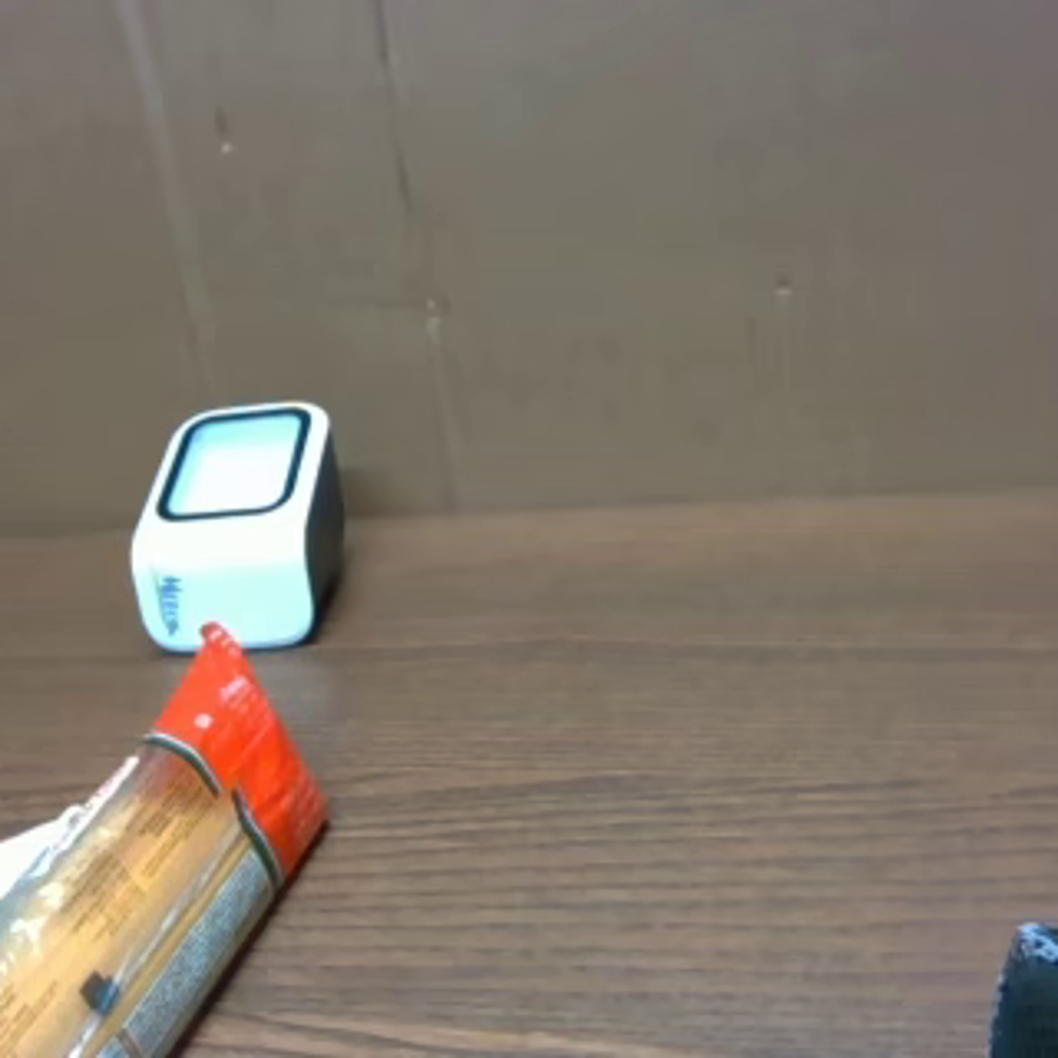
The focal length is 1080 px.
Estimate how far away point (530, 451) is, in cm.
64.0
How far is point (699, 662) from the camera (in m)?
0.473
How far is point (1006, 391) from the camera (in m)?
0.565
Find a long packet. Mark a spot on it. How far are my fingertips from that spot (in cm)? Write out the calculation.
Where the fingertips would meet: at (467, 984), depth ~ 9.5 cm
Long packet: at (117, 930), depth ~ 30.3 cm
Forward = object depth - fingertip depth = 30.3 - 9.5 = 20.8 cm
Right of the fingertips ~ -10.0 cm
Down from the fingertips ~ 6.2 cm
Total distance = sqrt(forward**2 + right**2 + down**2) = sqrt(20.8**2 + (-10.0)**2 + 6.2**2) = 23.9 cm
